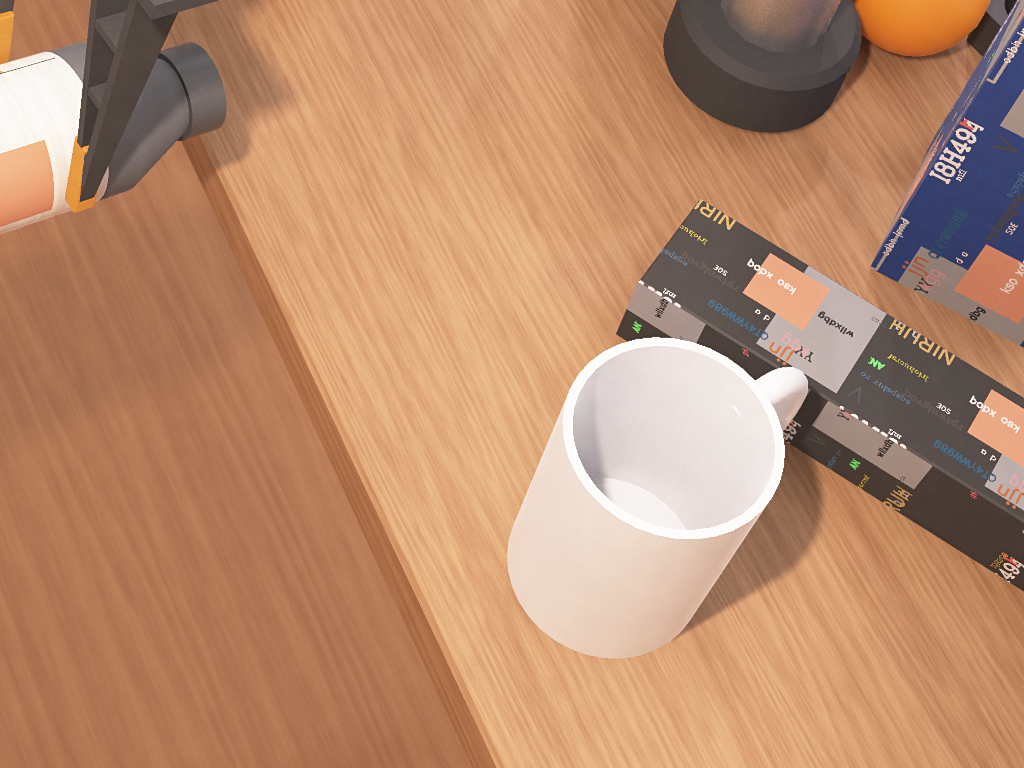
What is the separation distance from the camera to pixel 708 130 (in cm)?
76.5

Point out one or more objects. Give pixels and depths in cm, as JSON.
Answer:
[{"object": "mug", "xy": [663, 470], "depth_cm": 65.6}]

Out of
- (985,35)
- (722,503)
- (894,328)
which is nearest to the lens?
(722,503)

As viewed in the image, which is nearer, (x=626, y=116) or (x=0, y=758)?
(x=626, y=116)

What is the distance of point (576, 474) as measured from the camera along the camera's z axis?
0.564 metres

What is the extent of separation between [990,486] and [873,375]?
5.6 centimetres

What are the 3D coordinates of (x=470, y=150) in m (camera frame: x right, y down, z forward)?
(-0.016, -0.092, 0.738)

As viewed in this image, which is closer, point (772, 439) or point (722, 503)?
point (772, 439)

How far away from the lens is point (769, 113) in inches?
29.69

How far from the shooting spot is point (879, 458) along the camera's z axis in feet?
2.207

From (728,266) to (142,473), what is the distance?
85.7 cm

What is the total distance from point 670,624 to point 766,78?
23.5 cm

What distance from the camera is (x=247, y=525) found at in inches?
56.98

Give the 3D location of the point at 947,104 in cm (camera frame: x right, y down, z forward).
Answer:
(18.4, -11.8, 79.6)

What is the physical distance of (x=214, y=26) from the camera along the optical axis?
2.448 feet

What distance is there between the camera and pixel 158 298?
5.031 ft

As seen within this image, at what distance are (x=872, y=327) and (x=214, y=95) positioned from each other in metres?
0.249

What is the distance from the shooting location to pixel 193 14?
0.747m
